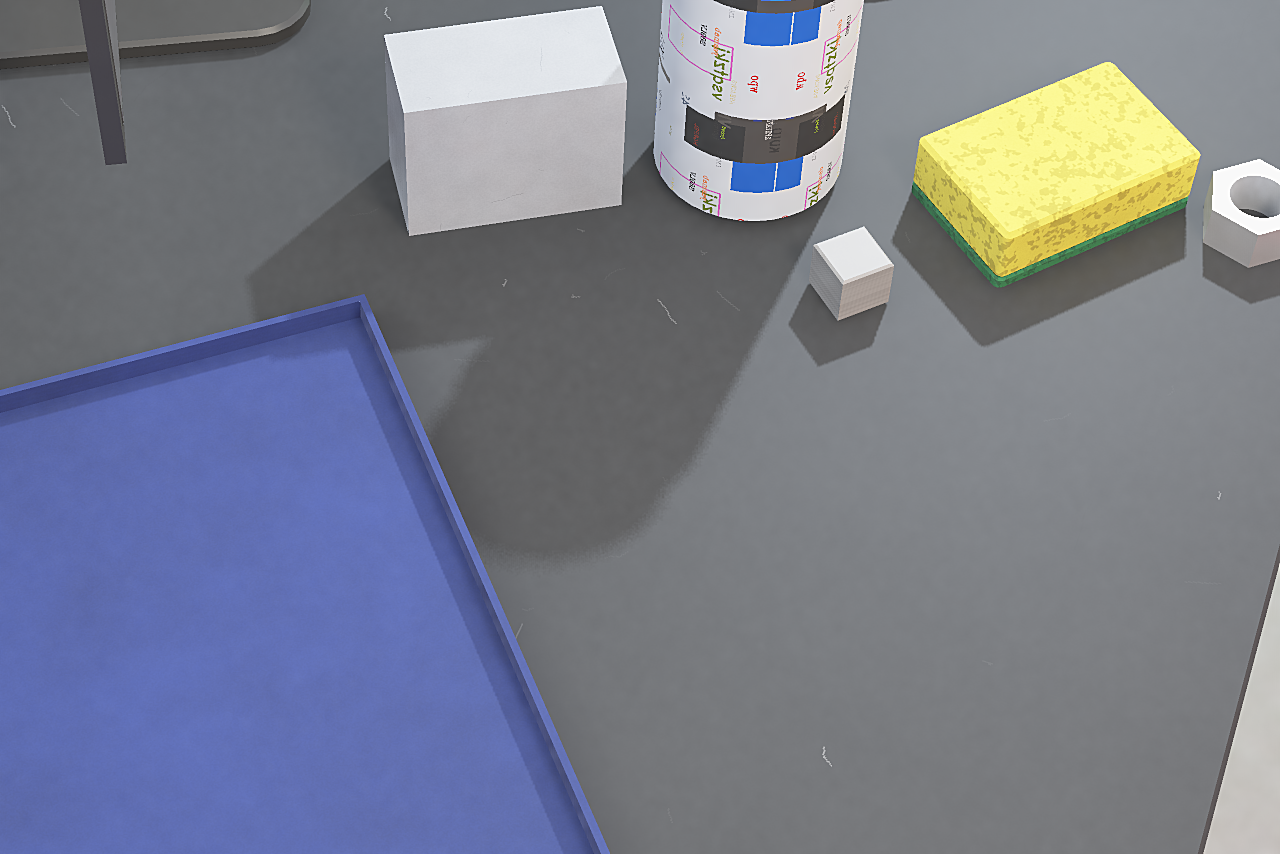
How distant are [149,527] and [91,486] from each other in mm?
31

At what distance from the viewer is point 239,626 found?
100.7 cm

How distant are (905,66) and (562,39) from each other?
18.0 cm

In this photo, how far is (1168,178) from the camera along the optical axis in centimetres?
113.8

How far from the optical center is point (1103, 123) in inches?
45.18

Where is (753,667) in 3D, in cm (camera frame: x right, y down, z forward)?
(4.2, 8.9, 100.8)

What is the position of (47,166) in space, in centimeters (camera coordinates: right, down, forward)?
(-25.0, -11.0, 115.4)

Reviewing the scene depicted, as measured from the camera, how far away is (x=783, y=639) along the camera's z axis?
1.017 m

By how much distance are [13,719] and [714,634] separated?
0.256 metres

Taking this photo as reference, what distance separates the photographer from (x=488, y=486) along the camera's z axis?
105.6cm

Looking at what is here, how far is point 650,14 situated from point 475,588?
32.7 cm

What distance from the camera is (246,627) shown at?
3.304 feet

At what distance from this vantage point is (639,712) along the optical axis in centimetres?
99.4

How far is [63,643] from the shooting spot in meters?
1.000

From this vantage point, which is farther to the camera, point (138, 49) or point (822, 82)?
point (138, 49)

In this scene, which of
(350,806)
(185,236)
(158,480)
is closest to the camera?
(350,806)

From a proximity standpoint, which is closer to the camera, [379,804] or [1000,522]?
[379,804]
